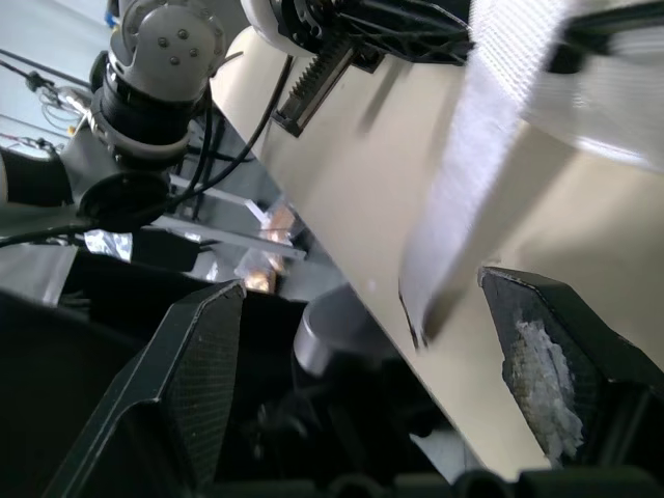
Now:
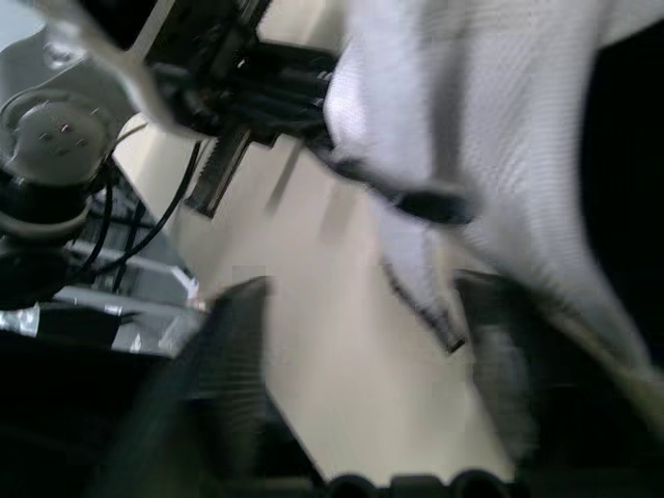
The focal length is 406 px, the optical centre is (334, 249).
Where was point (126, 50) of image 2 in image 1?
out of view
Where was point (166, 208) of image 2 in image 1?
[252, 134]
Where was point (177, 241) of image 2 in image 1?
[265, 165]
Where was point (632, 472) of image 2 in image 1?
on the gripper
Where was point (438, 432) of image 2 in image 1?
hidden
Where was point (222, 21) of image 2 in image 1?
out of view
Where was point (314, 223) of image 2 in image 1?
[411, 143]
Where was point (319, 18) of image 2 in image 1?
out of view
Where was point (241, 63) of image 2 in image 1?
out of view
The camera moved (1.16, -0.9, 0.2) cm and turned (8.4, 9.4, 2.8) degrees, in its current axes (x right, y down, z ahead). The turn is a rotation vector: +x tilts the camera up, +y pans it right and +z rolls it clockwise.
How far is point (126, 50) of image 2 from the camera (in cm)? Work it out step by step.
Same point in image 1: out of view, so can't triangulate
Estimated depth ≈ 14.4 cm
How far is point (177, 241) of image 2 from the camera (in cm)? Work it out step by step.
Same point in image 1: (265, 165)
Lens distortion: small
Corrected for the turn = (265, 165) rotated by (-8.4, -9.4, -2.8) degrees = (193, 229)
Parallax in x = 193 - 177 = 16 px
Pixels from centre = 193 - 334 = -141 px
Depth = (focal length · move right - pixels from centre · move ahead) / parallax = (406 · 1.16 - (-141) · 0.2) / 16 = (470.96 - (-28.2)) / 16 = 499.16 / 16 = 31.2 cm
